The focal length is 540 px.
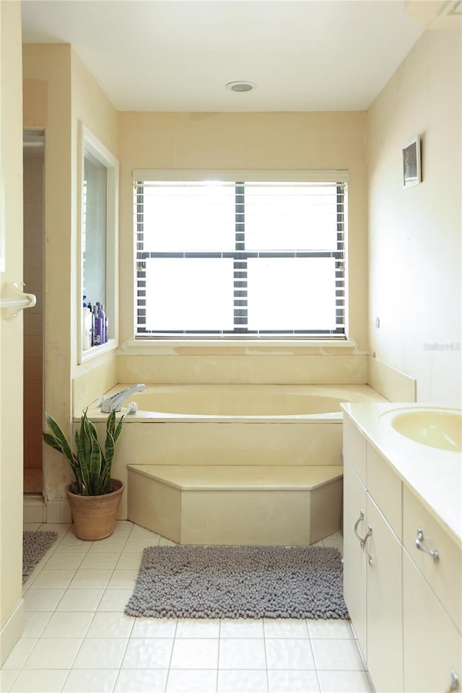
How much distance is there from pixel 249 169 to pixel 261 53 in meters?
0.98

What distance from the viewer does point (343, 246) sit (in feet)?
12.6

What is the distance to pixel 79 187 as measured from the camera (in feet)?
9.58

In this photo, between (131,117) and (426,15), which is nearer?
(426,15)

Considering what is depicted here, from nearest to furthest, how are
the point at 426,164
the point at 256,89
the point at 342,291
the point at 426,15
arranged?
the point at 426,15
the point at 426,164
the point at 256,89
the point at 342,291

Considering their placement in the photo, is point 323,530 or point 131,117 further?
point 131,117

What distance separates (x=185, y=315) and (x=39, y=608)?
7.34 feet

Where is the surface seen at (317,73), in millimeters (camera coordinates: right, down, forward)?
(491, -1551, 3084)

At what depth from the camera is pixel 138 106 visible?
3.63 metres

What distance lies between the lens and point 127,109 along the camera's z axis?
3.69m

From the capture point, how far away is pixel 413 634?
1.16m

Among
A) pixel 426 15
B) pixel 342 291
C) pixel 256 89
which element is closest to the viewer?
pixel 426 15

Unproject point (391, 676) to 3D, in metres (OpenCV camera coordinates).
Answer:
(0.39, 0.81, 1.33)

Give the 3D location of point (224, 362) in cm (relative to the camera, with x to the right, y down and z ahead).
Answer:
(-4, 11, 381)

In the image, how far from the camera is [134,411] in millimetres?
2932

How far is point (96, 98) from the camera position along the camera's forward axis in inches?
128

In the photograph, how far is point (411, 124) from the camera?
109 inches

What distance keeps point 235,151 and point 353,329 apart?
4.86ft

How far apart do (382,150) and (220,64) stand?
1111 mm

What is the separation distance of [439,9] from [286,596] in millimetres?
2039

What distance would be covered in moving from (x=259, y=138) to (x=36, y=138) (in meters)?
1.55

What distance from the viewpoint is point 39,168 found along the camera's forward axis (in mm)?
3715

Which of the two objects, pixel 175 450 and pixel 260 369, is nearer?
pixel 175 450
